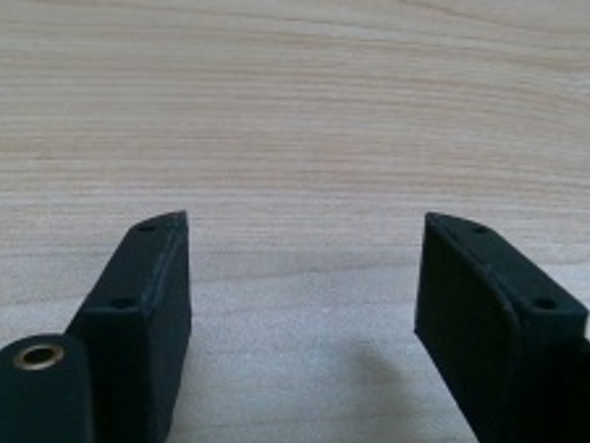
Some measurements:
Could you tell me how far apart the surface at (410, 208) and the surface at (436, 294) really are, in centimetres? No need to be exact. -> 5 centimetres
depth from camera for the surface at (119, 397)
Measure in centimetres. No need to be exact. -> 7 centimetres
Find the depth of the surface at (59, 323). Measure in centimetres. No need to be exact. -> 11 centimetres
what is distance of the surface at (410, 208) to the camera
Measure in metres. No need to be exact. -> 0.14 metres
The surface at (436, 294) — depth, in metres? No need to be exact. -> 0.09 metres
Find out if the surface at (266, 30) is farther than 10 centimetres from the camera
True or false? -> true
